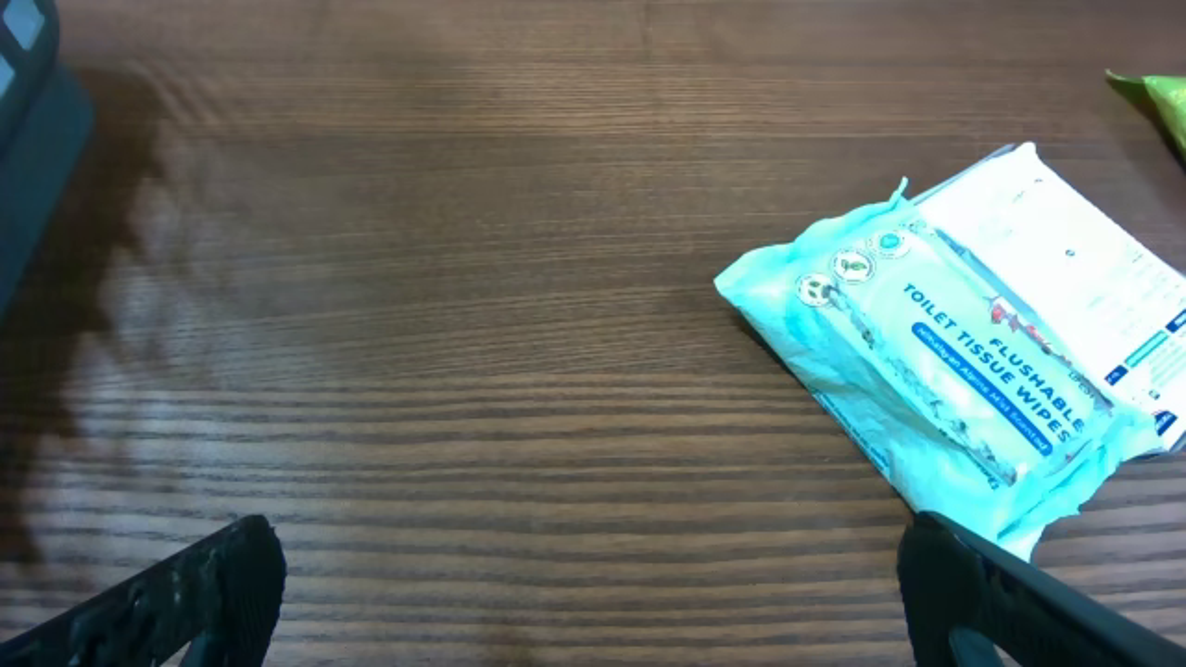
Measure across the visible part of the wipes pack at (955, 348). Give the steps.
True span ≈ 7.0 cm
Opposite edges: (860, 444), (1015, 289)
Span in the image = sqrt((1015 - 860)^2 + (444 - 289)^2) = 219 px
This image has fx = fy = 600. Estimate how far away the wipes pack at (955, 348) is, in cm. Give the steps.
Distance from the camera = focal length * true span / span in the image = 600 * 7.0 / 219 = 19.2 cm
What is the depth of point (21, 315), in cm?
21.2
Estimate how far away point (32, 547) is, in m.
0.176
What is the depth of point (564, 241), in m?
0.244
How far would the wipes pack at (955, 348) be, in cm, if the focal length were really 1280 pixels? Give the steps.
Distance from the camera = focal length * true span / span in the image = 1280 * 7.0 / 219 = 40.9 cm
